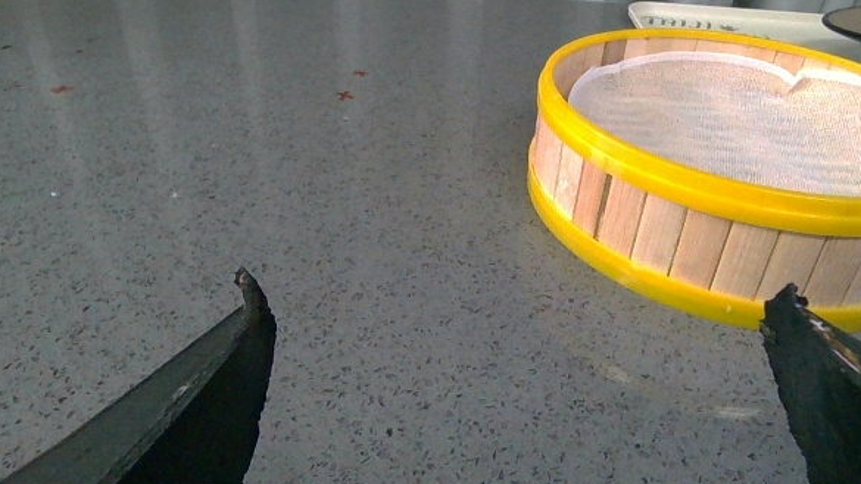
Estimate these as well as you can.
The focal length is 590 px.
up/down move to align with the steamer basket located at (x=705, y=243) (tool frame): down by 0.069 m
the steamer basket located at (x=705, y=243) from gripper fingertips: 0.168 m
